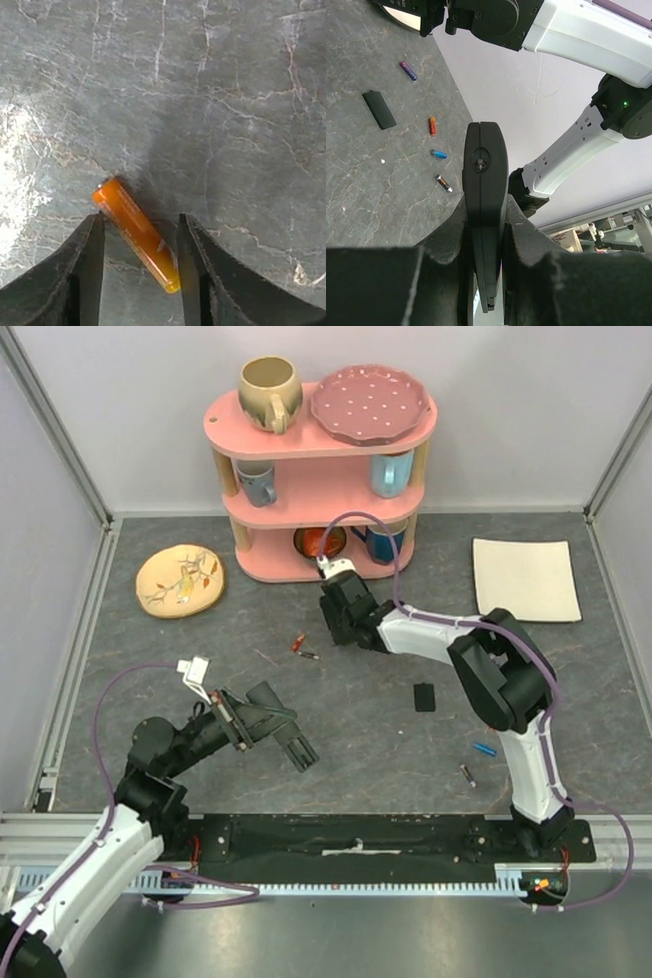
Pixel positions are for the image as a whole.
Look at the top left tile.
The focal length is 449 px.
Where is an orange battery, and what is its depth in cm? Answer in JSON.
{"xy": [145, 247], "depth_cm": 15.1}
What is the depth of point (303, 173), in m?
0.154
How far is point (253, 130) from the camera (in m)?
0.152
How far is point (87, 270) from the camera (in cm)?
11.9
